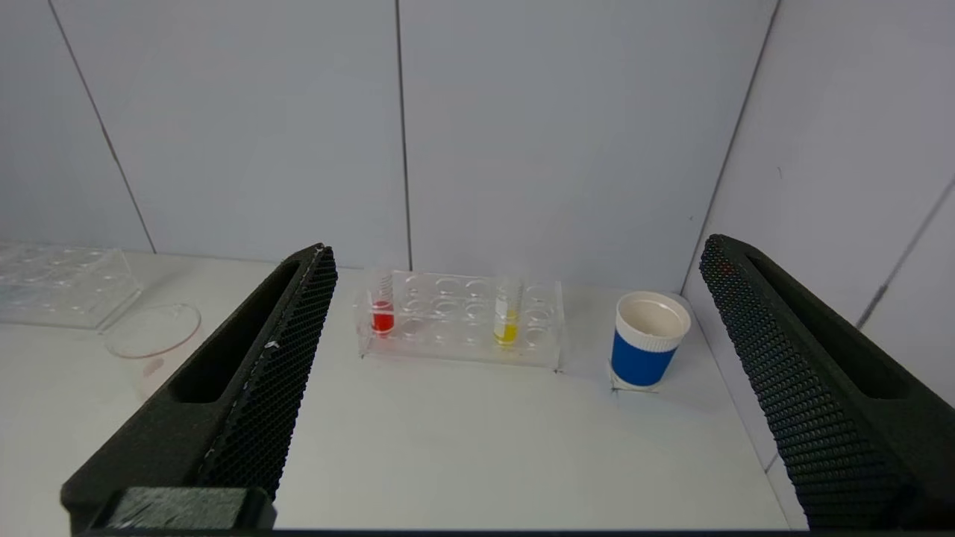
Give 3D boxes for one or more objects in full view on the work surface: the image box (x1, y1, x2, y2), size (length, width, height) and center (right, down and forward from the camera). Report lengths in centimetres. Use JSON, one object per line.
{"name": "clear plastic tube rack", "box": [354, 270, 564, 370], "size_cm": [25.1, 15.3, 10.0], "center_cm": [-1.5, 2.4, 61.1]}

